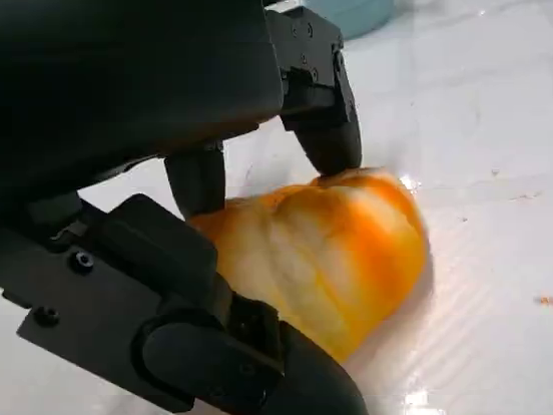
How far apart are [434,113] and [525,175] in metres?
0.074

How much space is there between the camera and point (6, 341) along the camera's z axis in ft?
0.746

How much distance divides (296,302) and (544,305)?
0.269ft

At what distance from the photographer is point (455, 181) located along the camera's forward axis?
0.592 feet

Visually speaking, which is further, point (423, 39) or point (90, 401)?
point (423, 39)

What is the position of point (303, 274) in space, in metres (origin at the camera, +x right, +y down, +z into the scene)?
(0.009, 0.022, 0.127)

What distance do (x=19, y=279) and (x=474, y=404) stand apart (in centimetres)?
12.0

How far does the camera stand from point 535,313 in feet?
0.407

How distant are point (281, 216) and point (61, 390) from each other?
137 mm

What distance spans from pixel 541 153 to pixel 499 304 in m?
0.082

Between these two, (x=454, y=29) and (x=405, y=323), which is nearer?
(x=405, y=323)

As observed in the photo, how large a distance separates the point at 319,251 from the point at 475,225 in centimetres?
7.3

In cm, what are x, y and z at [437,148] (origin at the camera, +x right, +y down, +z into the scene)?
(8.3, -3.0, 20.2)

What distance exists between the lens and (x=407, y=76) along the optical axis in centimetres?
27.1

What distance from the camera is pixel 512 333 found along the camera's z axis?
0.122 metres

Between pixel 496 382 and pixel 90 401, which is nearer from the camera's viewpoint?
pixel 496 382

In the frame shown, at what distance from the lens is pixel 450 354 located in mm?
124

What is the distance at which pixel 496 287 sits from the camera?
0.445 ft

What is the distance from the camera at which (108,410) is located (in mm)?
163

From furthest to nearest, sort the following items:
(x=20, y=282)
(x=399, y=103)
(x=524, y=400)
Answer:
(x=399, y=103), (x=524, y=400), (x=20, y=282)

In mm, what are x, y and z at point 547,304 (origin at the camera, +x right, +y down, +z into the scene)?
(89, 32, 125)

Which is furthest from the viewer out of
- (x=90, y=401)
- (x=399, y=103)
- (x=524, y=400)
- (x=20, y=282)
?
(x=399, y=103)

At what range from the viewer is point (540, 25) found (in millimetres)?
252
